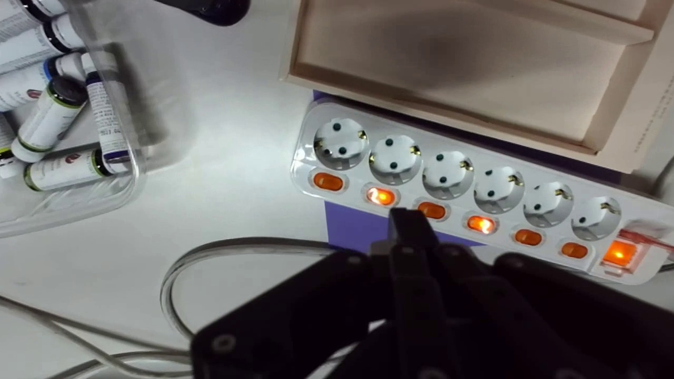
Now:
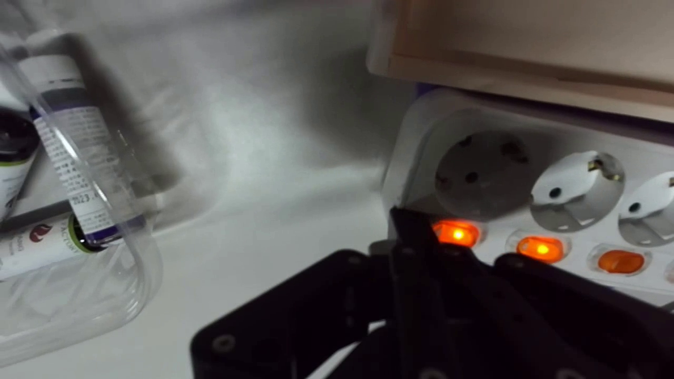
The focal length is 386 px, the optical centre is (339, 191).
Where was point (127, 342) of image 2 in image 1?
[110, 256]
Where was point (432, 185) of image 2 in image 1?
[311, 148]
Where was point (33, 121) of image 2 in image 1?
[86, 86]
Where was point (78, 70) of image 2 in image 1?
[116, 62]
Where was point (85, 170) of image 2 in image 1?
[111, 116]
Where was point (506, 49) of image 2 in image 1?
[362, 77]
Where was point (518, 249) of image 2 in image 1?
[367, 195]
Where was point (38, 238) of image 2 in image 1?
[70, 161]
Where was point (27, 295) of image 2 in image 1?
[53, 202]
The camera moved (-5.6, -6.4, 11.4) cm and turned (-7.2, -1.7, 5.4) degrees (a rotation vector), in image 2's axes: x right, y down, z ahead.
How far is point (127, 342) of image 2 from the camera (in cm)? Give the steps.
Match in image 1: (110, 256)
Lens distortion: small
Corrected for the turn = (110, 256) rotated by (7.2, 1.7, -5.4) degrees = (133, 226)
Shift in y = 226 - 342 = -116 px
Pixels from centre = 226 - 191 = 35 px
Depth = (focal length * move down - pixels from centre * move ahead) / shift = (386 * (-6.4) - 35 * 11.4) / (-116) = (-2470.4 - 399) / (-116) = -2869.4 / (-116) = 24.7 cm
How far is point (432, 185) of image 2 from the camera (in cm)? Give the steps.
Match in image 1: (311, 148)
Lens distortion: small
Corrected for the turn = (311, 148) rotated by (7.2, 1.7, -5.4) degrees = (316, 100)
Shift in x = 316 - 432 = -116 px
Pixels from centre = 316 - 339 = -23 px
Depth = (focal length * move right - pixels from centre * move ahead) / shift = (386 * (-5.6) - (-23) * 11.4) / (-116) = (-2161.6 - (-262.2)) / (-116) = -1899.4 / (-116) = 16.4 cm
